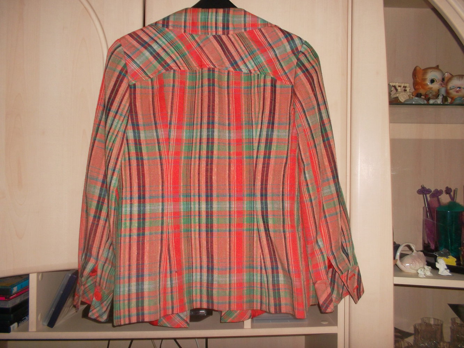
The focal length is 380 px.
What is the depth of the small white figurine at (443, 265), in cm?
96.5
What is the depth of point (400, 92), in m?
0.96
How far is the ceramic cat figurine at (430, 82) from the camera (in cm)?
99.5
